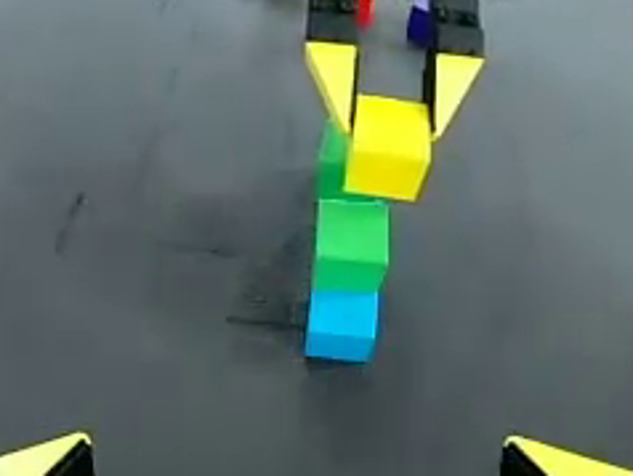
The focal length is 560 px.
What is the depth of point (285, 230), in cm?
30.6
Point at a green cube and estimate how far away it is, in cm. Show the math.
Pixel: (349, 222)
Endpoints: (317, 244), (386, 244)
Apparent span = 386 - 317 = 69 px
True span ~ 2.9 cm
Depth = focal length * true span / apparent span = 560 * 2.9 / 69 = 23.5 cm
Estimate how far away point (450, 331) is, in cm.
27.9
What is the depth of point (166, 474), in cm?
23.4
